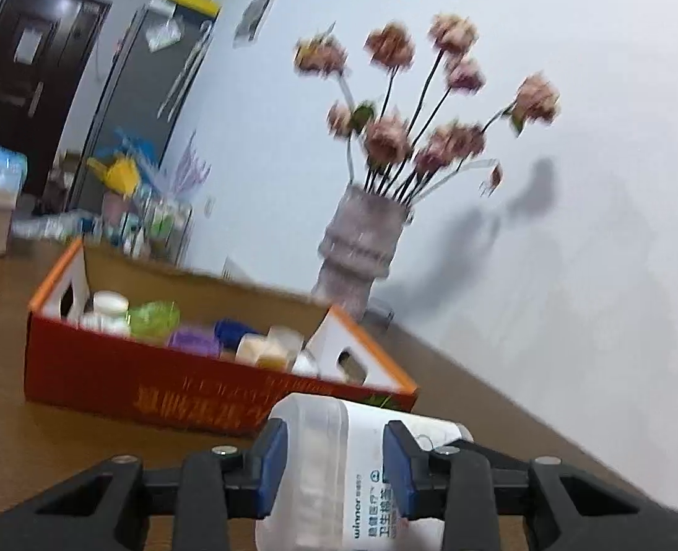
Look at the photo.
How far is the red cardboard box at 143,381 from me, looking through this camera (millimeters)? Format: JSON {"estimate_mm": 302}
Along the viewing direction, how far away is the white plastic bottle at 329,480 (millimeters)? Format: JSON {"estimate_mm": 125}
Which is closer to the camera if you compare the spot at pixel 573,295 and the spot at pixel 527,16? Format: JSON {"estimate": "spot at pixel 573,295"}
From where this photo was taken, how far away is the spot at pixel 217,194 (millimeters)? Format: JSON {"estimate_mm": 2039}
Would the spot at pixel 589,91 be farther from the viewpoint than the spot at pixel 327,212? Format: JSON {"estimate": false}
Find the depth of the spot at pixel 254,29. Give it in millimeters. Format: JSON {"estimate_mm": 2161}
